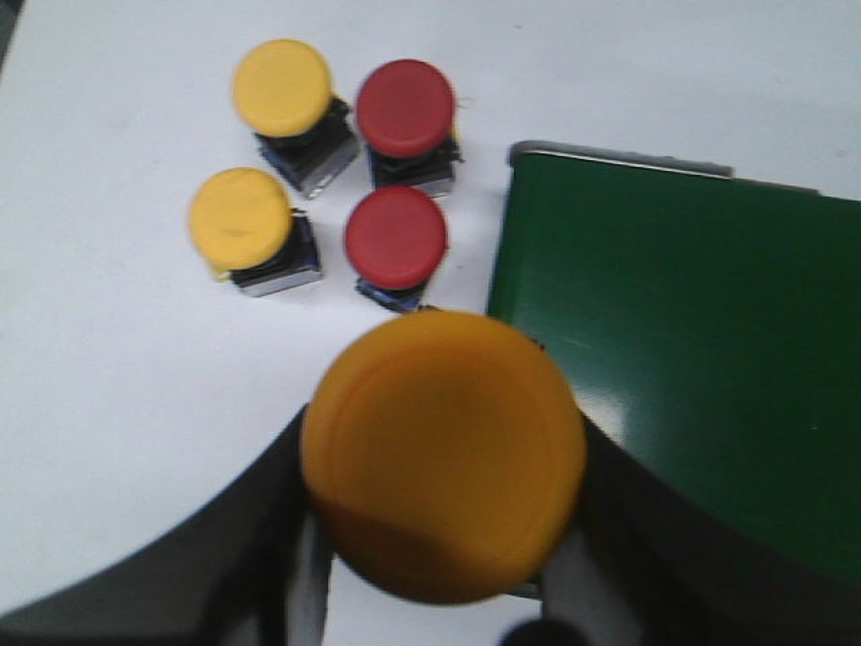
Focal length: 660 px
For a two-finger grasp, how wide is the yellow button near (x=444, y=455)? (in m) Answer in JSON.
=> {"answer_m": 0.039}
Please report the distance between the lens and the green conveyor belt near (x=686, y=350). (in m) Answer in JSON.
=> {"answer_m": 0.233}
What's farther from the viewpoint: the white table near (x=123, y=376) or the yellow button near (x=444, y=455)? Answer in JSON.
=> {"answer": "white table"}
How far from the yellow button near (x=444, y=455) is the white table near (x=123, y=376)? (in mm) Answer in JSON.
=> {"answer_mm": 260}
